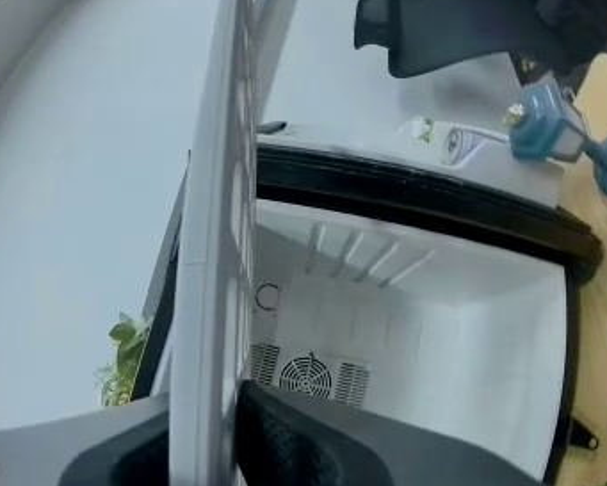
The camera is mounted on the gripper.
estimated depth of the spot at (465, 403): 0.40 metres
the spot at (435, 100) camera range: 1.01 metres
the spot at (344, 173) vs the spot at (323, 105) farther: the spot at (323, 105)
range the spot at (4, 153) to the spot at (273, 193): 1.51 metres
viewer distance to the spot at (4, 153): 0.77 metres
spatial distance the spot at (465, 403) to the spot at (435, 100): 1.05 metres
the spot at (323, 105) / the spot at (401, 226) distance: 0.85 metres
